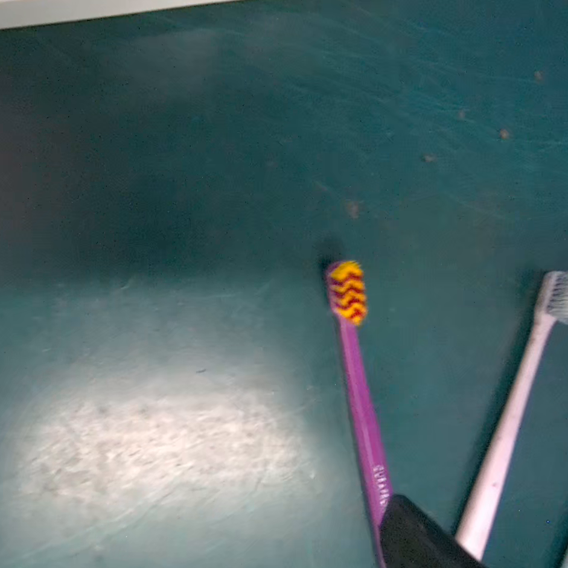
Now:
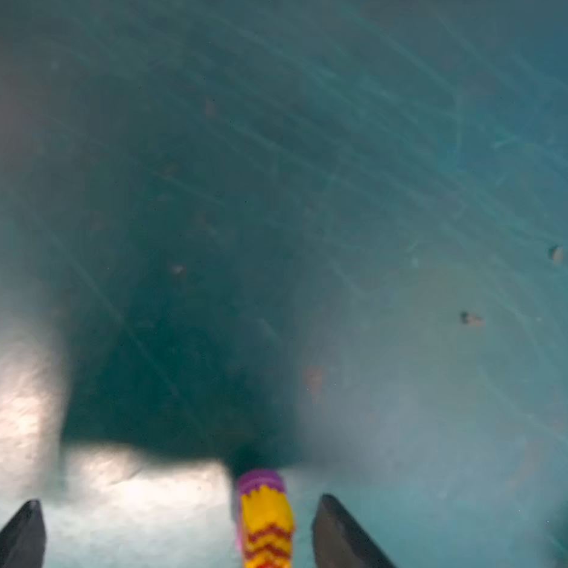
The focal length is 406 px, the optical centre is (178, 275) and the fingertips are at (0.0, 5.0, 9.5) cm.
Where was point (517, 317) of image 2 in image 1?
[451, 151]
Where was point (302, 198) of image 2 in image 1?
[325, 113]
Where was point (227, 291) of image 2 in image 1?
[298, 171]
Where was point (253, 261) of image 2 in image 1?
[307, 151]
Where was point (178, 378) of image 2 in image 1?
[280, 223]
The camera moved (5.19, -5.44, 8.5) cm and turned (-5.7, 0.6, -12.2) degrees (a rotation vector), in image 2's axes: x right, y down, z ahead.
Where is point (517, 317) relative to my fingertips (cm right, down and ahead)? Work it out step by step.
In image 1: (451, 151)
Lens distortion: small, but non-square pixels can throw off triangulation
Depth ≈ 10.1 cm
Right of the camera ≈ 8.5 cm
Down from the camera ≈ 0.9 cm
From the fingertips = (right, down, depth) - fingertips = (8.5, 0.9, 10.1) - (0.0, 5.0, 9.5) = (8.5, -4.1, 0.6) cm
Would the fingertips close on that exact spot? no
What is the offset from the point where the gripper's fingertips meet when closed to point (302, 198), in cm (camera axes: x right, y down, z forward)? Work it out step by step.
In image 1: (325, 113)
Lens distortion: small, but non-square pixels can throw off triangulation
Depth ≈ 9.3 cm
Right of the camera = (x - centre x) * depth / focal length = (302 - 178) * 9.3 / 406 = 2.8 cm
Down from the camera = (y - centre y) * depth / focal length = (198 - 275) * 9.3 / 406 = -1.8 cm
From the fingertips = (right, down, depth) - fingertips = (2.8, -1.8, 9.3) - (0.0, 5.0, 9.5) = (2.8, -6.8, -0.2) cm
Would the fingertips close on that exact spot? no
